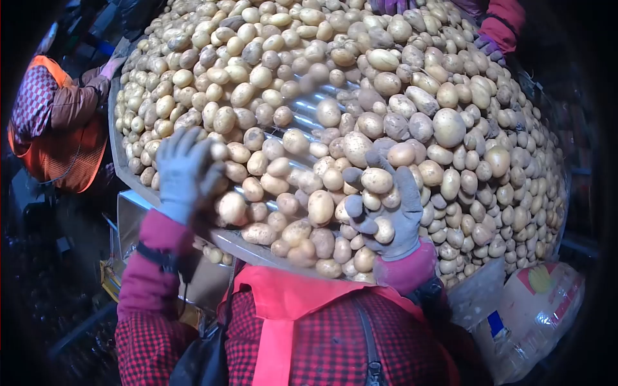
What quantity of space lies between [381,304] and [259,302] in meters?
0.145

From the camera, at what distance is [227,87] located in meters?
0.323

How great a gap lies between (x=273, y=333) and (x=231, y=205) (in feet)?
0.741

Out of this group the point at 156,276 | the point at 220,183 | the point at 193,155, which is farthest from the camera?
the point at 220,183

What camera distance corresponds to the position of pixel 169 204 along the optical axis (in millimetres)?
267

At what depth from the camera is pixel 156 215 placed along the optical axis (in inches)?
9.59

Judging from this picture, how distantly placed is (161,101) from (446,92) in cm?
50.5

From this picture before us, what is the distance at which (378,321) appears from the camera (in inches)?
6.35

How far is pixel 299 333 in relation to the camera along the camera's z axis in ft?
0.476

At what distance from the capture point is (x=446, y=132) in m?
0.211

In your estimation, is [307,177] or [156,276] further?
[307,177]

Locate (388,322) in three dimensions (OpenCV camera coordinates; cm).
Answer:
(8.8, 13.2, 16.2)

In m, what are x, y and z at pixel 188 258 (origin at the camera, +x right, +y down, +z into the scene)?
(-0.199, 0.108, 0.286)

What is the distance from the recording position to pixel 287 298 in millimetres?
190

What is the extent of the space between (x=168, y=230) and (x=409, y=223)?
0.341m

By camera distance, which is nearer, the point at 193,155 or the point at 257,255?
the point at 193,155

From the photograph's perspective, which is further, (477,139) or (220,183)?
(220,183)

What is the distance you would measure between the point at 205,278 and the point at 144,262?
42.2 cm

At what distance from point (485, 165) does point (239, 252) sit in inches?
17.59

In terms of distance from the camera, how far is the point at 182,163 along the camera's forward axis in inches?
10.53

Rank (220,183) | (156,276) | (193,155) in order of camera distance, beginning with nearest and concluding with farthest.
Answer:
(156,276) < (193,155) < (220,183)

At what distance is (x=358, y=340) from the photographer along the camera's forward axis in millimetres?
132

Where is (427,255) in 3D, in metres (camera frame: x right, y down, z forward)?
(0.176, 0.086, 0.233)
